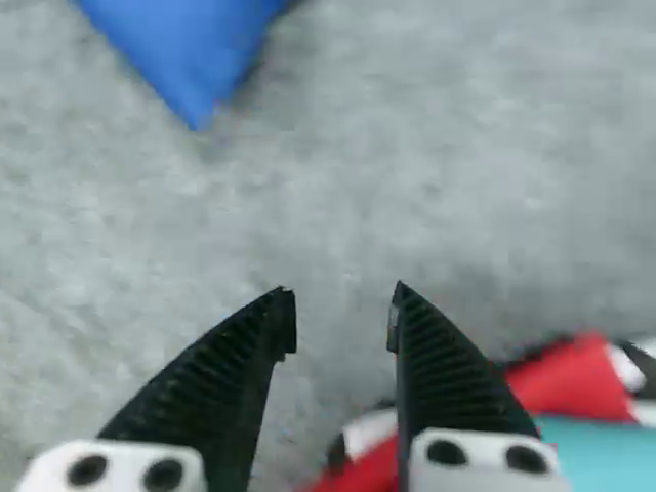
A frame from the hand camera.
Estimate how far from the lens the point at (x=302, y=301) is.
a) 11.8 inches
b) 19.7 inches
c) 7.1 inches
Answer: c) 7.1 inches
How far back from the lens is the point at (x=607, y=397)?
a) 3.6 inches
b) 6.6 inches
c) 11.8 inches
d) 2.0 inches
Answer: b) 6.6 inches
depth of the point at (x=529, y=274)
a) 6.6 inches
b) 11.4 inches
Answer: a) 6.6 inches
